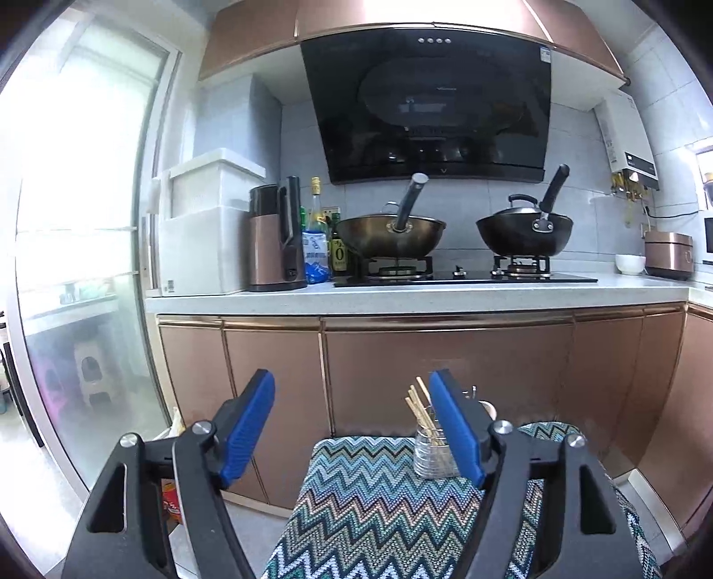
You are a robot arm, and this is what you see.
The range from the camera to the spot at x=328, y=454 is 51.1cm.
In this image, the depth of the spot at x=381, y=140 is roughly 86.7cm.
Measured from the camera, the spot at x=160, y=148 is 75.0cm away.
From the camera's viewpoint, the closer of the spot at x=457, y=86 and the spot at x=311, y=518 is the spot at x=311, y=518.
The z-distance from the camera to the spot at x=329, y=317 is 55.3cm.
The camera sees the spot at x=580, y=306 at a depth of 44.3cm.
